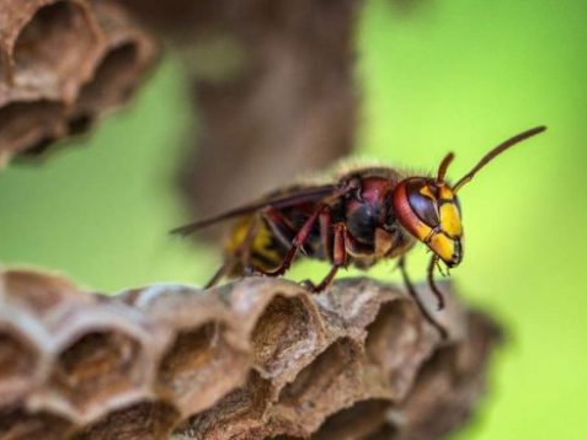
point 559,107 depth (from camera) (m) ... 0.15
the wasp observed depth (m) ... 0.15
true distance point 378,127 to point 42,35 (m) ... 0.04
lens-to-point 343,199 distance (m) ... 0.15
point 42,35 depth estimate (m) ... 0.14
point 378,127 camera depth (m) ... 0.16
